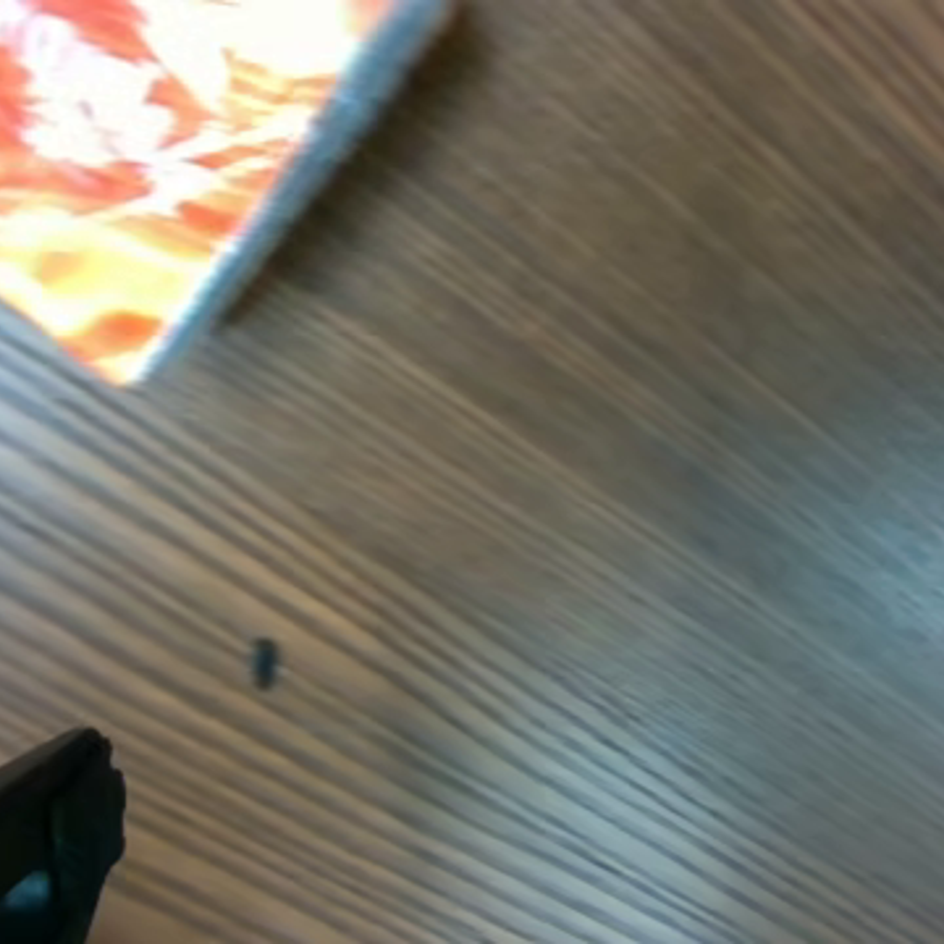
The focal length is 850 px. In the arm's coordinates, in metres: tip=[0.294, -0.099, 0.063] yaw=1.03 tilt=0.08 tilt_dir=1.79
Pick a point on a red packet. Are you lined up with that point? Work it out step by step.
Red packet: pixel (100, 142)
Going straight down, the gripper lands at: (522, 495)
Offset right in the picture ≈ -0.055 m
Offset up in the picture ≈ 0.064 m
Picture right, in the arm's axes = (cos(yaw), sin(yaw)) = (cos(1.03), sin(1.03)) = (0.515, 0.857)
Picture up, in the arm's axes = (-sin(yaw), cos(yaw)) = (-0.857, 0.515)
Move = offset right × picture right + offset up × picture up = -0.055 × (0.515, 0.857) + 0.064 × (-0.857, 0.515) = (-0.083, -0.014) m
New position = tip + move = (0.294, -0.099) + (-0.083, -0.014) = (0.211, -0.113) m
Length of the move = √((-0.083)² + (-0.014)²) = 0.084 m
Lined up (within 0.02 m)? 0.084 ≥ 0.02, so no
